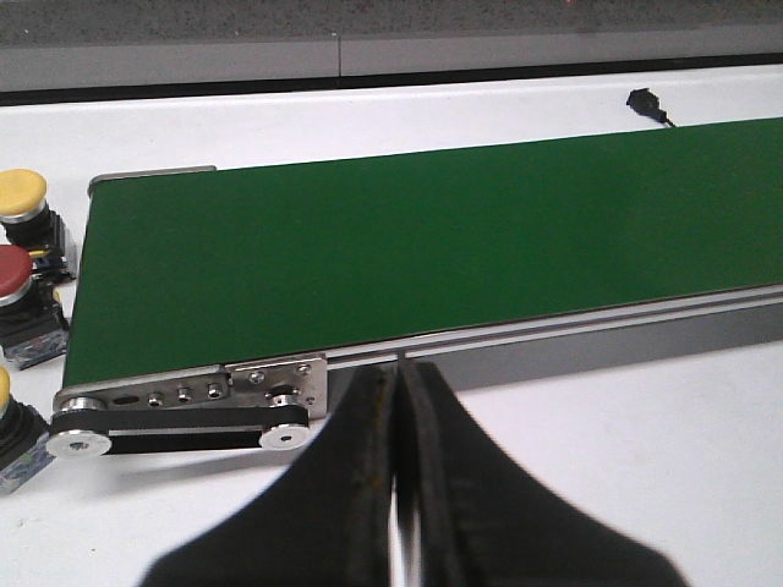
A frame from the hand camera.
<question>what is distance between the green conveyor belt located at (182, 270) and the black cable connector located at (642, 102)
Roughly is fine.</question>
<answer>47 cm</answer>
